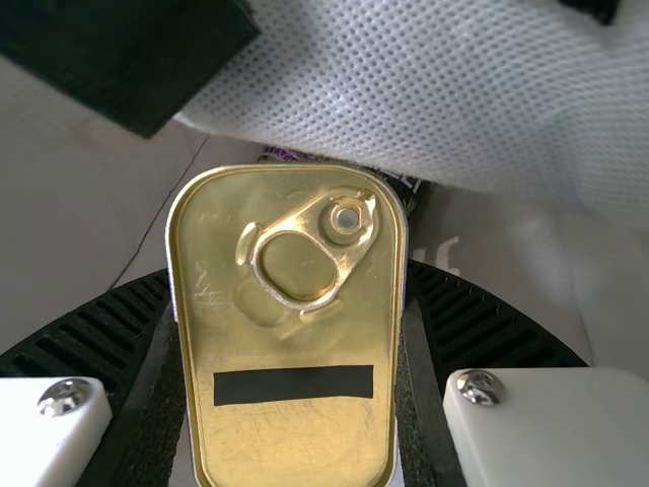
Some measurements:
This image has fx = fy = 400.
**How far is point (280, 367) from me, looking through this camera (centimetres)?**
9.4 centimeters

**How far is point (212, 98) from me, looking through this camera (centimetres)?**
6.1 centimeters

**How far is point (96, 364) from me, looking through this camera (centimetres)?**
7.4 centimeters

**How far is point (504, 239) from me, looking through this camera (centimetres)?**
28.3 centimeters

**How far is point (598, 373) from me, looking through this camera (centimetres)?**
6.5 centimeters

